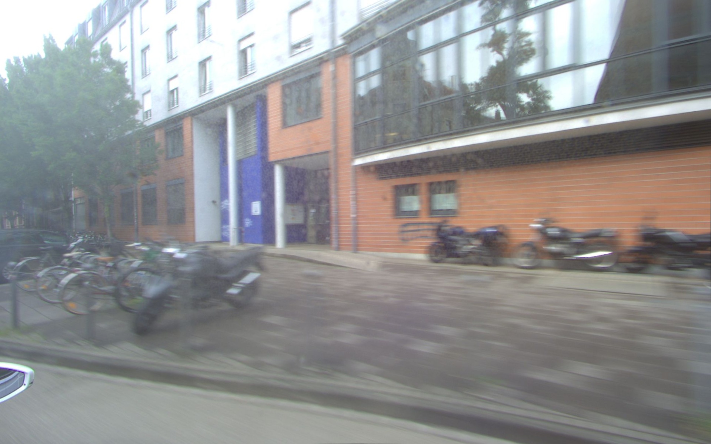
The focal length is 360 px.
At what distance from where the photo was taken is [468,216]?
10.4 meters

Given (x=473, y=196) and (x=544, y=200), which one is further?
(x=473, y=196)

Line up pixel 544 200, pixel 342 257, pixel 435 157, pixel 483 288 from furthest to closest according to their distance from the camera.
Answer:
1. pixel 342 257
2. pixel 435 157
3. pixel 544 200
4. pixel 483 288

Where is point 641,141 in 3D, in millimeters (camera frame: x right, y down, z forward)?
(6265, -1848, 7990)

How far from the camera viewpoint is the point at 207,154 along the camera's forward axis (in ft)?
68.5

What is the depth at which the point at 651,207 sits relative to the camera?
7858 millimetres

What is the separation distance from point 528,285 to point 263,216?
12.6 m

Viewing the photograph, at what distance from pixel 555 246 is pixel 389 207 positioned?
205 inches

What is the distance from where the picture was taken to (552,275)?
26.2ft

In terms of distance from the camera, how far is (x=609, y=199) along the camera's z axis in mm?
8360

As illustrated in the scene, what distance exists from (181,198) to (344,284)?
55.6ft

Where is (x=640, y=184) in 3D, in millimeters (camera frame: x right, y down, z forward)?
(6261, -937, 7999)

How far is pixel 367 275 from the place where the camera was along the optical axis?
29.0ft

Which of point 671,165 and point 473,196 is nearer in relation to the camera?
point 671,165

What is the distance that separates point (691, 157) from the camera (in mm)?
7468

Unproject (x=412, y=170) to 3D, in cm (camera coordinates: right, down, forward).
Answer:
(179, -179, 1152)

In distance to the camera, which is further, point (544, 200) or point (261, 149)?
point (261, 149)

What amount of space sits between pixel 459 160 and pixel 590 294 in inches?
209

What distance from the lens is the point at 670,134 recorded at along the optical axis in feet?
25.1

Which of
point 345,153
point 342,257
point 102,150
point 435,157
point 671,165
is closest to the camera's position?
point 671,165

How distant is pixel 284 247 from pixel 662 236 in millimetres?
12563

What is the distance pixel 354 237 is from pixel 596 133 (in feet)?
24.9

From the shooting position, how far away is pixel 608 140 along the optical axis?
8360 millimetres
